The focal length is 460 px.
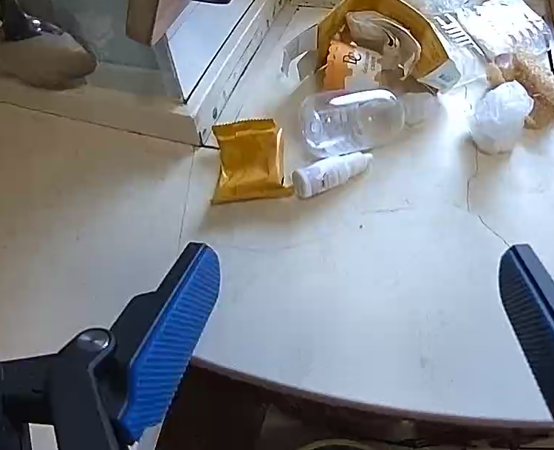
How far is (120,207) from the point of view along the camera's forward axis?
0.427m

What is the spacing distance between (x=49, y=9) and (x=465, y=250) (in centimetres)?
44.6

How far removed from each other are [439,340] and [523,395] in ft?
0.281

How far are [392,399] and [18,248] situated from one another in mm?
369

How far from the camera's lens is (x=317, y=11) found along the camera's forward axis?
21.82 inches

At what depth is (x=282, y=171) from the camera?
412 millimetres

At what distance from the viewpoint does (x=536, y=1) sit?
54.9 centimetres

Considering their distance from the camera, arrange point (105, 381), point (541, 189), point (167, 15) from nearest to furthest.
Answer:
point (105, 381) → point (167, 15) → point (541, 189)

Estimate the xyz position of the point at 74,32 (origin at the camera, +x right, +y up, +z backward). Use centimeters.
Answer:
(-20.5, 17.2, -38.4)

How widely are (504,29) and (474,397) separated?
0.427m

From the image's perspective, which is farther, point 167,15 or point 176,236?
point 176,236

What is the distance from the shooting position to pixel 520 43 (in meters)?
0.460

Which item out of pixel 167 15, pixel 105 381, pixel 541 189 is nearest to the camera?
pixel 105 381

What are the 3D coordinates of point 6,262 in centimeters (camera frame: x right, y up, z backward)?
(-27.5, -5.2, -40.5)

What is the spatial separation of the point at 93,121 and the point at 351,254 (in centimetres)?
32.0

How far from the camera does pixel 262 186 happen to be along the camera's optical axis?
40.2 cm

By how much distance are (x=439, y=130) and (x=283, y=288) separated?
0.749ft

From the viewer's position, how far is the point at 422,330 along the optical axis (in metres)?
0.347

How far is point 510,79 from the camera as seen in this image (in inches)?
17.21

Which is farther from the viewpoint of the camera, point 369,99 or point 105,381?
point 369,99

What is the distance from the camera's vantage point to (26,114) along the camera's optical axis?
0.504 meters

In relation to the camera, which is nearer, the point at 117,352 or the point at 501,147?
the point at 117,352

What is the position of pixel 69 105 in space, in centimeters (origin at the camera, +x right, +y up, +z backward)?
(-24.3, 12.2, -47.4)
